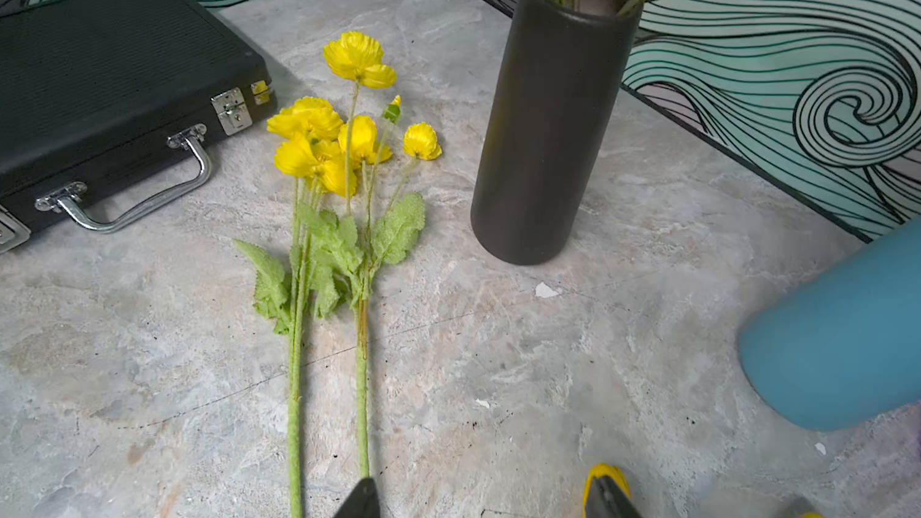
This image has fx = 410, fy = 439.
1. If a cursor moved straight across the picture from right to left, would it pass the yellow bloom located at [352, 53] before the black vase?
no
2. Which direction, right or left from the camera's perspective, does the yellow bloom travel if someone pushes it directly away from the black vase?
left
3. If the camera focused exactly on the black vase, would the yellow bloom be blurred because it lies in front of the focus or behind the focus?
behind the focus
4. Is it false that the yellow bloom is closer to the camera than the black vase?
yes
